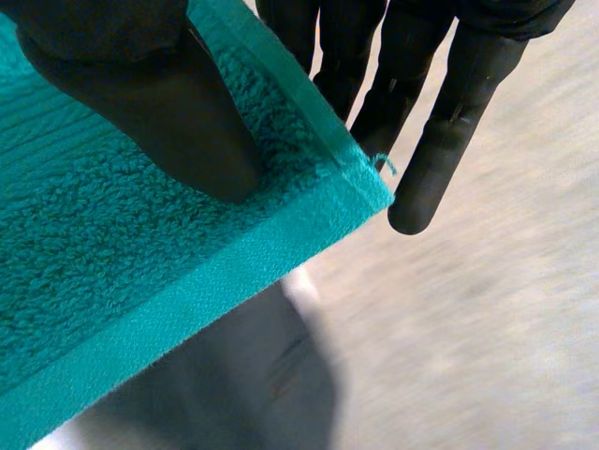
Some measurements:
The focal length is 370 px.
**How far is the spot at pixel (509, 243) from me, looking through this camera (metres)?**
0.555 m

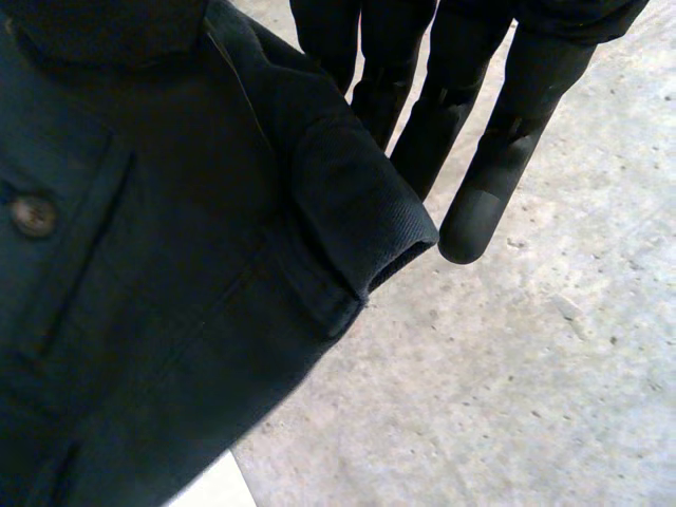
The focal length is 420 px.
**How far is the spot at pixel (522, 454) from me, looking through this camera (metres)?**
0.589 m

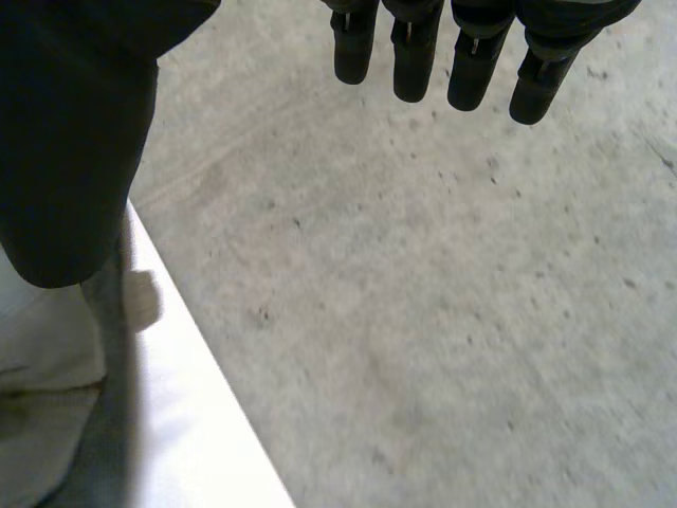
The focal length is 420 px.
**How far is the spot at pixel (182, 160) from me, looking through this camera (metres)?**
0.538 m

